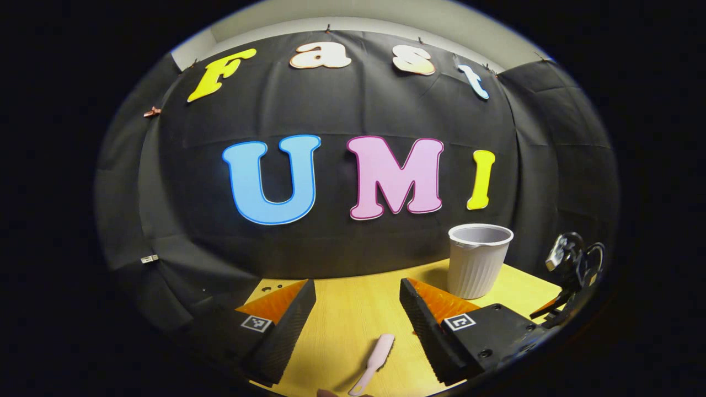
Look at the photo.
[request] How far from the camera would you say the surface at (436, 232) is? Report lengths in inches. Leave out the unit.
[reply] 24.6
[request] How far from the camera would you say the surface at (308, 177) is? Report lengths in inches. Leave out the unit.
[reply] 20.2
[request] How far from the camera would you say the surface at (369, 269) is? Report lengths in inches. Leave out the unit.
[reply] 25.1
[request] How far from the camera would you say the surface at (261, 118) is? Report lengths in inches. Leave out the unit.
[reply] 17.8
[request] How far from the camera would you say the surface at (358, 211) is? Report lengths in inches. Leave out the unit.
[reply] 22.4
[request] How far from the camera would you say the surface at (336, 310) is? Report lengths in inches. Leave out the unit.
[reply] 18.2
